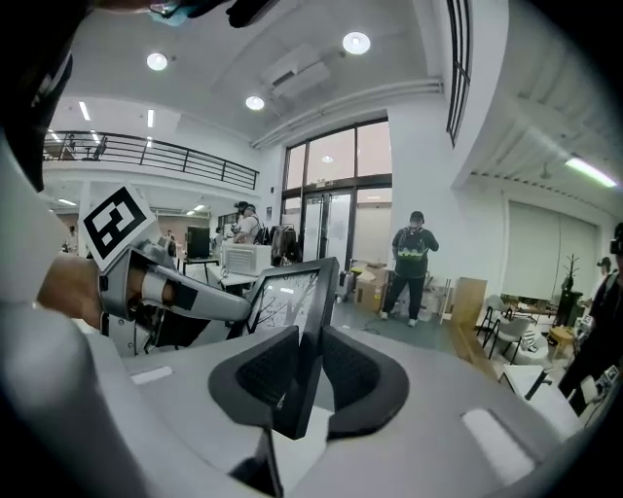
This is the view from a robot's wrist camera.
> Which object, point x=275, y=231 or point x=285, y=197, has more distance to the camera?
Point x=285, y=197
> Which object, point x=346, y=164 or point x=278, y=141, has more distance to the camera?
Point x=278, y=141
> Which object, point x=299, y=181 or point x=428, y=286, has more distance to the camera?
Point x=299, y=181
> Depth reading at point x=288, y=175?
About 4.82 metres
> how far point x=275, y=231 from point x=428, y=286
About 3.86 metres
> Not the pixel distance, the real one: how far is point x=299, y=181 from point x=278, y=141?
About 1.84 metres
